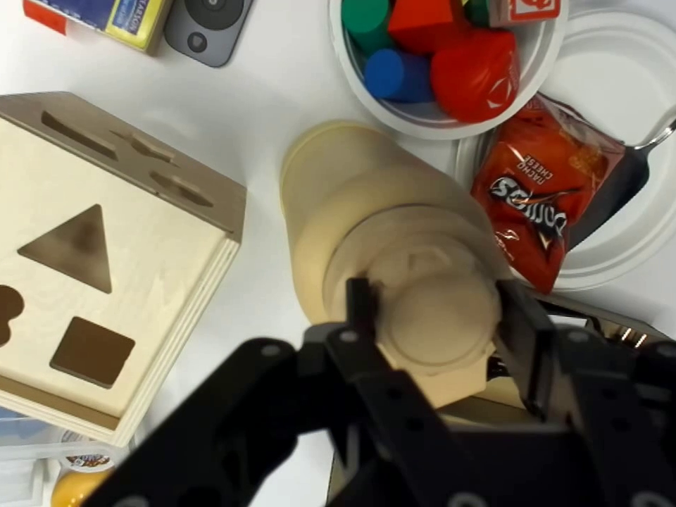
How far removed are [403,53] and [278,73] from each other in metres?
0.097

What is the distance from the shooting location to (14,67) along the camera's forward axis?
1.153 ft

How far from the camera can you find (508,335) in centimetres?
15.3

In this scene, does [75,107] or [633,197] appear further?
[633,197]

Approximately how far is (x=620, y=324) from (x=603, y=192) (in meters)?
0.116

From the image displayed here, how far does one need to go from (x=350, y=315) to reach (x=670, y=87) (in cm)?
40.7

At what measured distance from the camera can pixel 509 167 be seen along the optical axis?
14.40 inches

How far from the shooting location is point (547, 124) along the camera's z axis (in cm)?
35.9

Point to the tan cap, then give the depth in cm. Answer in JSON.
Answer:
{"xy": [439, 328], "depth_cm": 15.8}

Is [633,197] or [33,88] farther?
[633,197]

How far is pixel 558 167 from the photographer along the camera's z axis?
36.5 cm

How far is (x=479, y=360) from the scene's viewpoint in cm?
16.4

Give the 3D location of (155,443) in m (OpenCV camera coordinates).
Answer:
(-0.032, 0.033, 0.090)

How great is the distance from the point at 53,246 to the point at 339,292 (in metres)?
0.166

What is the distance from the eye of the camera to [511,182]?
37.0 cm

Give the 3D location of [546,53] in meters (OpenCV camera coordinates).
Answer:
(0.137, -0.131, 0.339)

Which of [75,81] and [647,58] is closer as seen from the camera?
[75,81]

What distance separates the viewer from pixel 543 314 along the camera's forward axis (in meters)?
0.141
